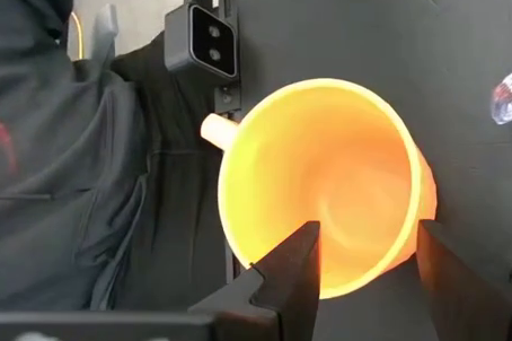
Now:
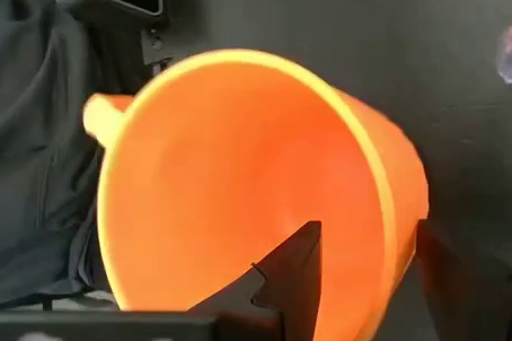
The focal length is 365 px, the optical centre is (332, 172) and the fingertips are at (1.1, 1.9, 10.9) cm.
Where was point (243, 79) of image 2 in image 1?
[318, 104]
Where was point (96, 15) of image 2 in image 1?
[190, 77]
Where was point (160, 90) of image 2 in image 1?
[262, 110]
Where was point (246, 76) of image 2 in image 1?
[321, 100]
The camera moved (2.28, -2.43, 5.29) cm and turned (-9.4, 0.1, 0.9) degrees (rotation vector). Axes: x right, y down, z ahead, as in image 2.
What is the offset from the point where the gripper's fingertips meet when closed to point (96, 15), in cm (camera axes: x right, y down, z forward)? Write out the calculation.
Match in image 1: (190, 77)
Lens distortion: small
Corrected for the turn = (190, 77) rotated by (9.4, -0.1, -0.9) degrees = (179, 12)
Parallax in x = 179 − 96 = 83 px
Pixels from centre = 179 − 332 = -153 px
Depth = (focal length × move right − pixels from centre × move ahead) / parallax = (365 × 2.28 − (-153) × 5.29) / 83 = (832.2 − (-809.37)) / 83 = 1641.57 / 83 = 19.8 cm
Right of the camera ≈ -13.0 cm
Down from the camera ≈ -8.7 cm
From the fingertips = (right, down, depth) − fingertips = (-13.0, -8.7, 19.8) − (1.1, 1.9, 10.9) = (-14.1, -10.6, 8.9) cm
Is that point where the fingertips would close? no
